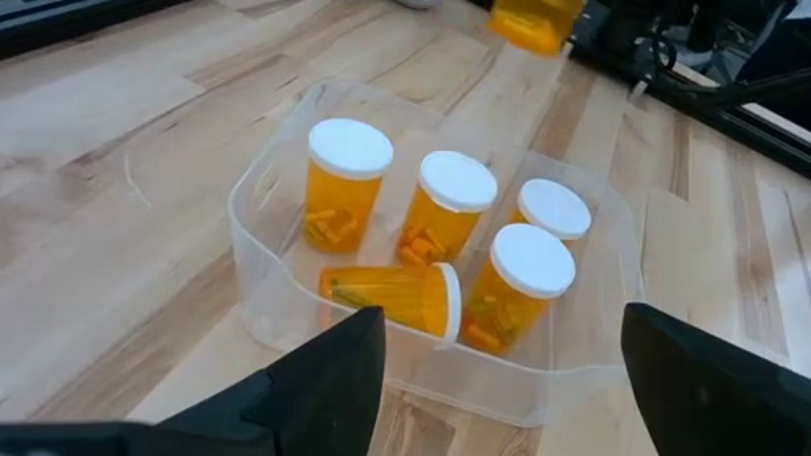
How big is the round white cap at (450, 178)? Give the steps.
Real size ≈ 4.4 cm
Opposite edges: (420, 163), (493, 200)
Size in the image = sqrt((493 - 420)^2 + (200 - 163)^2) = 82 px
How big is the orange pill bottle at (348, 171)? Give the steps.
Real size ≈ 7.6 cm
Opposite edges: (343, 251), (352, 121)
Size in the image = sqrt((352 - 343)^2 + (251 - 121)^2) = 130 px
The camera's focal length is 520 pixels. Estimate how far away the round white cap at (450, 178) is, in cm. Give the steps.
Depth = focal length * real size / size in the image = 520 * 4.4 / 82 = 27.9 cm
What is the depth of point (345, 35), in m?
0.496
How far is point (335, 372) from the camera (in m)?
0.077
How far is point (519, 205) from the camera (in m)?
0.301
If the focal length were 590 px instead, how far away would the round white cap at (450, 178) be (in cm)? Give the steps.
Depth = focal length * real size / size in the image = 590 * 4.4 / 82 = 31.7 cm
